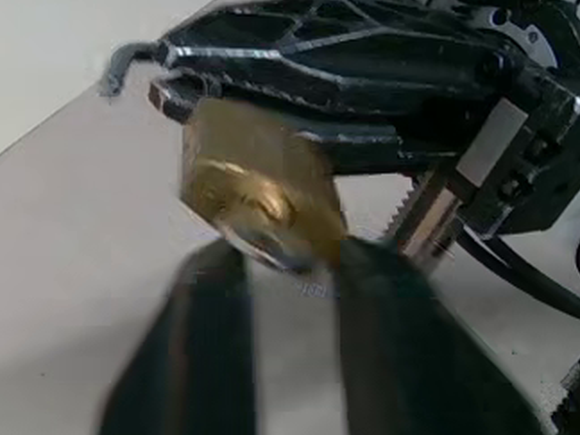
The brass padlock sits 8.9 cm from the camera.
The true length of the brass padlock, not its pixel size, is 2.7 cm.
